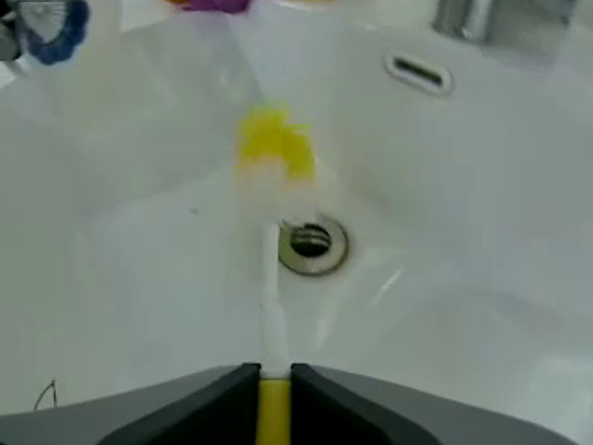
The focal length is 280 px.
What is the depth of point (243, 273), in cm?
21.8
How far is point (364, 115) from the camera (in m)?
0.223
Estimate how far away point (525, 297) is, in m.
0.158
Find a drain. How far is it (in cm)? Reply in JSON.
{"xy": [312, 249], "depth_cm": 22.2}
